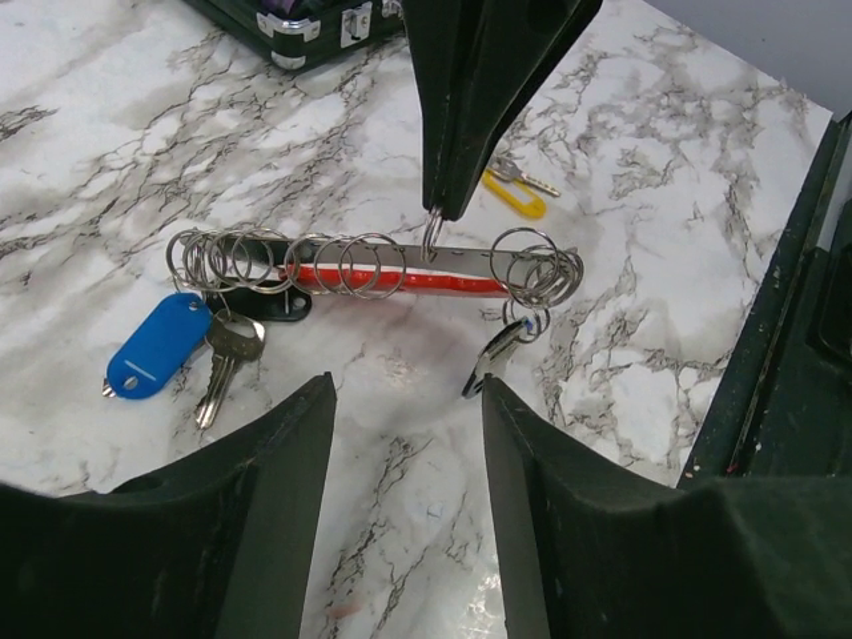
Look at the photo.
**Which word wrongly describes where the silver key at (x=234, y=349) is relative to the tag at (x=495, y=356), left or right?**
right

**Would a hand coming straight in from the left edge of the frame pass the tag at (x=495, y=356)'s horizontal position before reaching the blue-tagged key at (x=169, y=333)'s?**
no

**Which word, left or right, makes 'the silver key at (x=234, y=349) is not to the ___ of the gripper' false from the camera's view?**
left

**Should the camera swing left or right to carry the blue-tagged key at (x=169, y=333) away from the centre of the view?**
right

